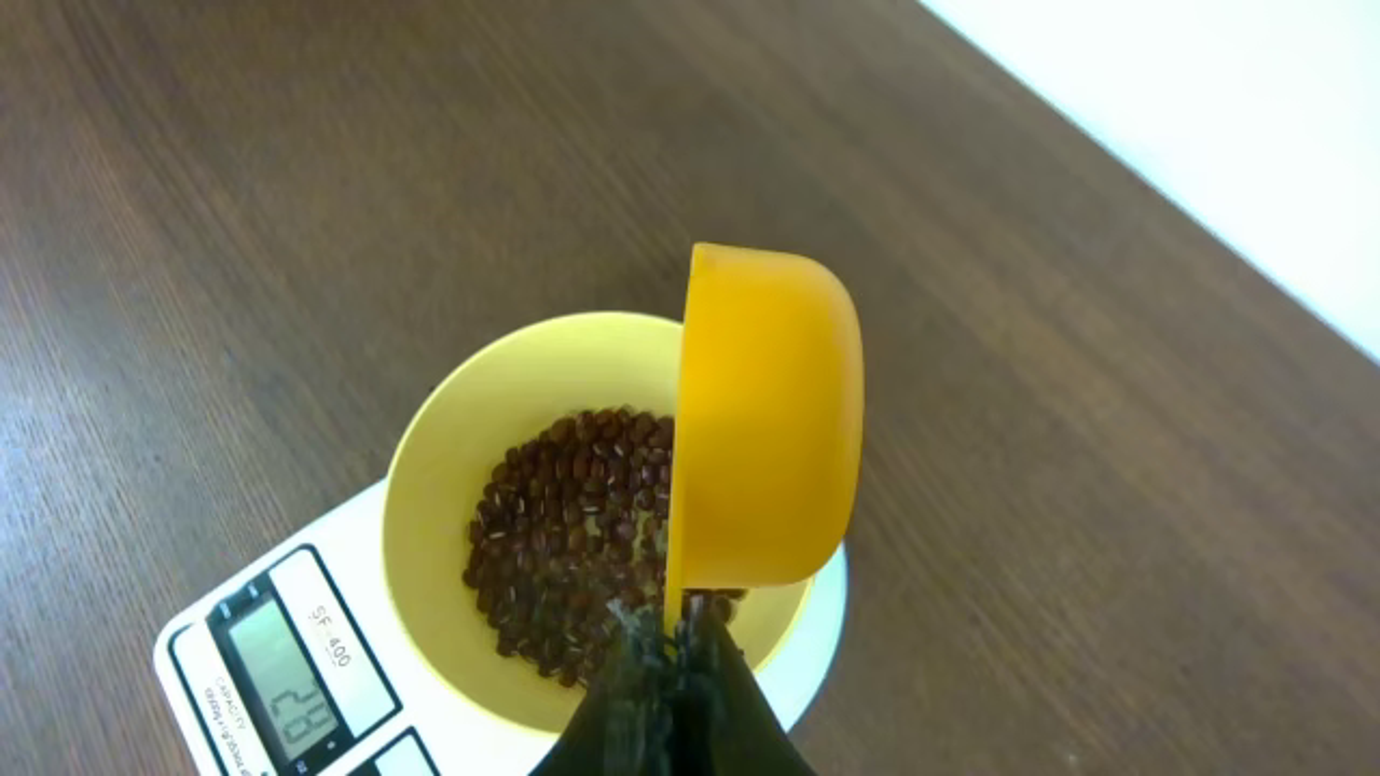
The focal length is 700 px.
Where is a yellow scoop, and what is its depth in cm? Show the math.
Position in the image: (766, 421)
Endpoints: (675, 429), (860, 440)
Apparent size = sqrt((860 - 675)^2 + (440 - 429)^2) = 185 px
Actual size ≈ 2.7 cm
Depth = focal length * actual size / apparent size = 700 * 2.7 / 185 = 10.2 cm
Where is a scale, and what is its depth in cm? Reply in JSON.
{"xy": [343, 660], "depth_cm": 22.7}
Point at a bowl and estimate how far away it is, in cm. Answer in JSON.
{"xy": [432, 440], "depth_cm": 20.3}
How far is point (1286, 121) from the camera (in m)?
0.306
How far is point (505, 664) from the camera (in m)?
0.195
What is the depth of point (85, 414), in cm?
28.1
